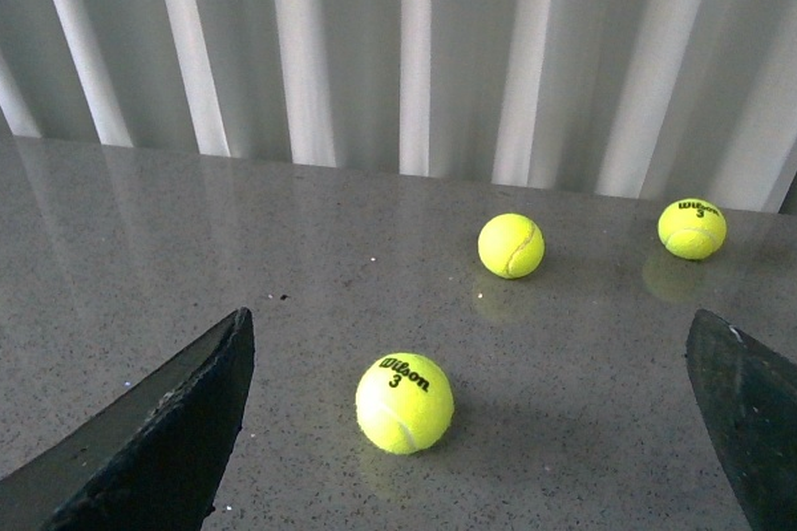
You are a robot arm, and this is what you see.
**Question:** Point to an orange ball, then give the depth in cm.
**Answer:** no orange ball in this image

